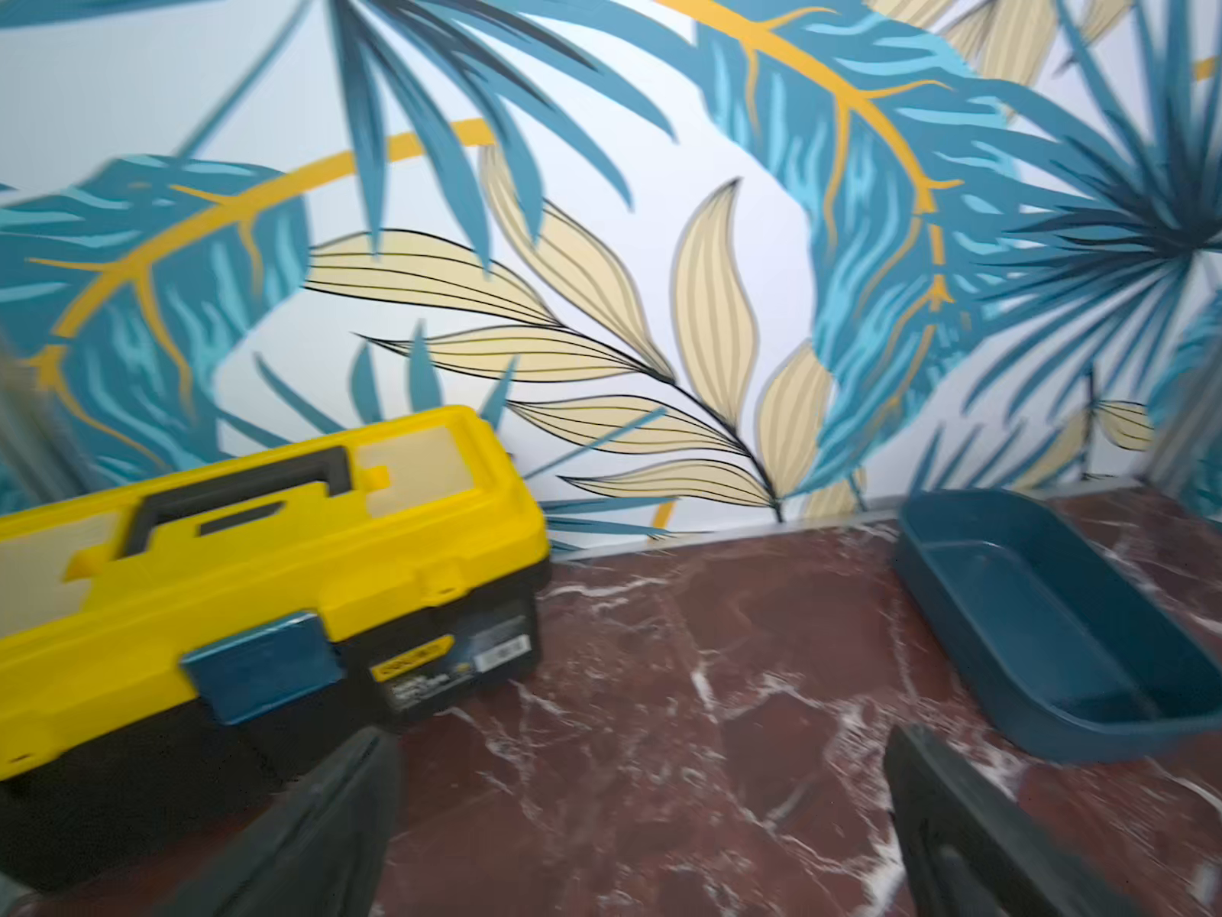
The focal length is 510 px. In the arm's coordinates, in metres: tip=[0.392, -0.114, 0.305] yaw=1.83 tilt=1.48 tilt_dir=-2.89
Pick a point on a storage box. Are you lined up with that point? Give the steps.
Storage box: pixel (160, 638)
Where the gripper would land, going straight down: below the image
Error right in the image ~ -0.251 m
Error up in the image ~ 0.130 m
Image right, in the arm's axes = (cos(yaw), sin(yaw)) = (cos(1.83), sin(1.83)) = (-0.256, 0.967)
Image up, in the arm's axes = (-sin(yaw), cos(yaw)) = (-0.967, -0.256)
Move = error right * image right + error up * image up = -0.251 * (-0.256, 0.967) + 0.130 * (-0.967, -0.256) = (-0.061, -0.276) m
Target = tip + move = (0.392, -0.114) + (-0.061, -0.276) = (0.331, -0.390) m
Distance to move = sqrt((-0.061)**2 + (-0.276)**2) = 0.283 m
Lined up (within 0.02 m)? 0.283 >= 0.02, so no
